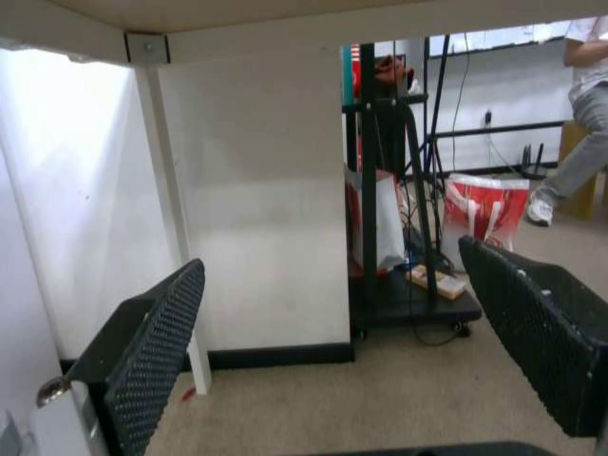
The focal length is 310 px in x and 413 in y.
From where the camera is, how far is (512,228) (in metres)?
1.230

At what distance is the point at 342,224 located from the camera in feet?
2.809

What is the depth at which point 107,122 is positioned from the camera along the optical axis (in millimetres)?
799

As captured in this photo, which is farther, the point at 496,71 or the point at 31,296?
the point at 496,71

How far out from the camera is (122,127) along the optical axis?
31.60 inches

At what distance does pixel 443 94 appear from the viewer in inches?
106.14

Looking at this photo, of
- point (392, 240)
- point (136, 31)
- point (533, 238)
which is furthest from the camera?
point (533, 238)

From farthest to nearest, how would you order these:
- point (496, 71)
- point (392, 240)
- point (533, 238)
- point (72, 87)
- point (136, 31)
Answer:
point (496, 71)
point (533, 238)
point (392, 240)
point (72, 87)
point (136, 31)

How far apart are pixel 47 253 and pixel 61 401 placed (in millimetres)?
1081

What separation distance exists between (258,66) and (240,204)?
10.61 inches

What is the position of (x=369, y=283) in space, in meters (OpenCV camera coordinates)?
(0.209, 0.122, 1.025)

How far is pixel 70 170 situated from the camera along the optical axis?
82.8 centimetres

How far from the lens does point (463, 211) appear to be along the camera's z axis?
1290 mm

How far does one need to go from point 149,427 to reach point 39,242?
42.42 inches

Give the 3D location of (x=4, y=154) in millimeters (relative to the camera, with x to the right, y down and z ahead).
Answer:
(-777, -155, 780)

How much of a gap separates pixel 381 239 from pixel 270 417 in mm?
571

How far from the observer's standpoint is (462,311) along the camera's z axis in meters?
0.979

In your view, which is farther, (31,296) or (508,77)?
(508,77)

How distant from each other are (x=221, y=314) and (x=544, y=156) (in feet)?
10.087

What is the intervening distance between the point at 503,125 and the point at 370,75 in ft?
8.105

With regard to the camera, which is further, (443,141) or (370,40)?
(443,141)

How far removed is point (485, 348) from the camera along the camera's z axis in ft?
3.145

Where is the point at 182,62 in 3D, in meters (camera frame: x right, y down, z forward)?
(-0.266, -0.278, 0.658)
